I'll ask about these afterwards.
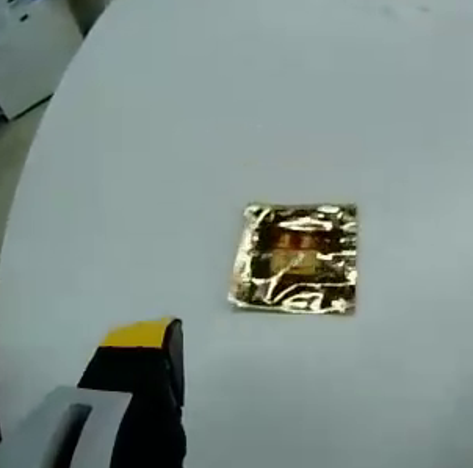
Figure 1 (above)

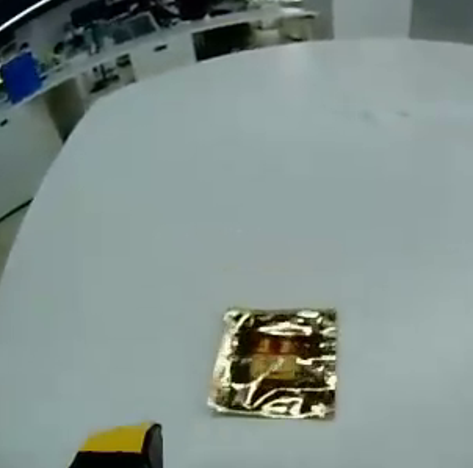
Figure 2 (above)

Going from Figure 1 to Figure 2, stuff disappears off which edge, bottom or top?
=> bottom
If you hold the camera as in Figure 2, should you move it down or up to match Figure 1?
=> down
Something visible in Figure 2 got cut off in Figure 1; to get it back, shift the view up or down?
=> up
